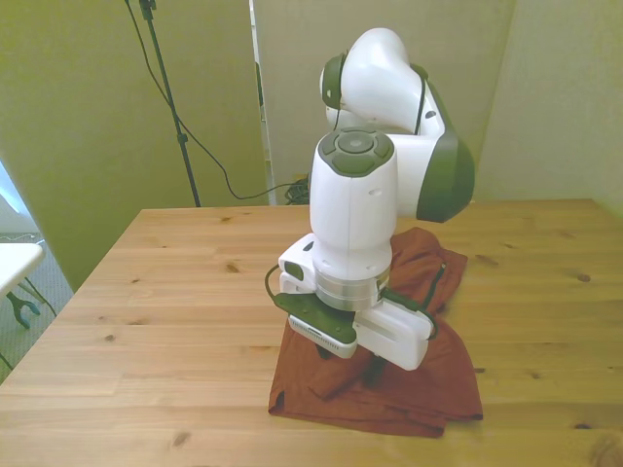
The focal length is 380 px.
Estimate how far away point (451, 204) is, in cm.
41.4
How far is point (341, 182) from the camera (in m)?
0.34
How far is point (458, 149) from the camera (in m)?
0.41
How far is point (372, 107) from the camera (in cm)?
57.8
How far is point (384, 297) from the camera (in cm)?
42.4
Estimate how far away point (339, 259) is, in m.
0.38
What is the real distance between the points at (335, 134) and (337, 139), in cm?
1.0
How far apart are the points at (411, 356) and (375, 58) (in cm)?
42.1
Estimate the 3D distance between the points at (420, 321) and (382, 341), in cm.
5.6
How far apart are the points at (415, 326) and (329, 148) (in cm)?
20.7
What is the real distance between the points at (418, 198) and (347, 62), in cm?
29.1
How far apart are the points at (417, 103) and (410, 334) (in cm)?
30.9
